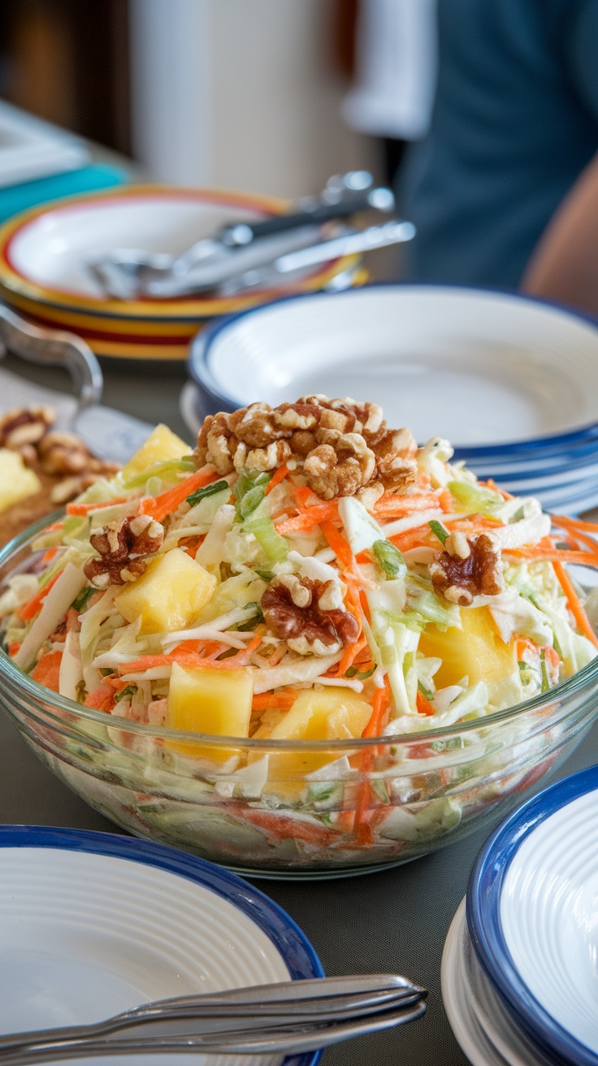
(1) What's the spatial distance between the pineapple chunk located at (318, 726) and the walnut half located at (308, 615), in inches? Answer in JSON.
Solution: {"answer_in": 1.5}
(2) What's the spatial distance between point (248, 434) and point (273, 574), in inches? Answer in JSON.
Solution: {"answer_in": 2.3}
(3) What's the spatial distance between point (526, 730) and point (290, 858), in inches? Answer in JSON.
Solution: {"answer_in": 3.6}
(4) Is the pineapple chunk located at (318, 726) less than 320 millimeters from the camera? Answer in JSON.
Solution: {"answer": false}
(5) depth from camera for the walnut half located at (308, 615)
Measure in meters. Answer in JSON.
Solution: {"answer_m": 0.562}
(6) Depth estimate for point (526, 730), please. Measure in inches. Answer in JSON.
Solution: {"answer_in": 21.5}
